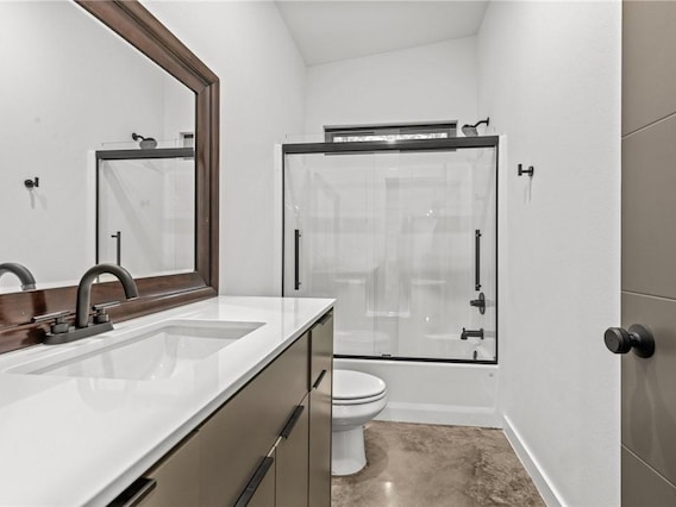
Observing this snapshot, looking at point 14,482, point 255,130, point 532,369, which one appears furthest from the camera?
point 255,130

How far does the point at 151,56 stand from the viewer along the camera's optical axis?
55.1 inches

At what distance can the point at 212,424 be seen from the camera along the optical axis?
617 millimetres

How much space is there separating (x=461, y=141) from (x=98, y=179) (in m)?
2.17

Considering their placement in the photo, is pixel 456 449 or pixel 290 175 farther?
pixel 290 175

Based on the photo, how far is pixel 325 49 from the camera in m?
3.39

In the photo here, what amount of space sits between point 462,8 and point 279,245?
7.13 ft

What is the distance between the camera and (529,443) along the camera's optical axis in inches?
78.2

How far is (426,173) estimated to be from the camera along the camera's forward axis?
2763 millimetres

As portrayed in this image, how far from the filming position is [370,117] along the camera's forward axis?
358 centimetres

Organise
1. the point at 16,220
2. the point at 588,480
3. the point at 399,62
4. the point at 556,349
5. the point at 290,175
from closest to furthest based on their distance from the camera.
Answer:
1. the point at 16,220
2. the point at 588,480
3. the point at 556,349
4. the point at 290,175
5. the point at 399,62

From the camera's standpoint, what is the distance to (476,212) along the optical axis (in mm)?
2688

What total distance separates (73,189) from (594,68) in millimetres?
1605

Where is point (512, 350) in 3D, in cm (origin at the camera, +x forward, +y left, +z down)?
(231, -101, 56)

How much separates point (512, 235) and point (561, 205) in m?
0.75

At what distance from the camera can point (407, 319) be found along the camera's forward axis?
278cm

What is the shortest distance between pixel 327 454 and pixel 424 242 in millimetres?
1621

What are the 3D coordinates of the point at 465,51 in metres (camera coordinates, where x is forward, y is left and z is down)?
(3.41, -1.09, -1.71)

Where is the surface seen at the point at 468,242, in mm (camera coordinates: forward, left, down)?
(2705, -878, -76)

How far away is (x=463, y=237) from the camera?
2.72m

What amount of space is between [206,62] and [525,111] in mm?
1570

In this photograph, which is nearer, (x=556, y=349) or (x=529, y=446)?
(x=556, y=349)

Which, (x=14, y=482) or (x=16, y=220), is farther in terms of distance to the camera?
(x=16, y=220)
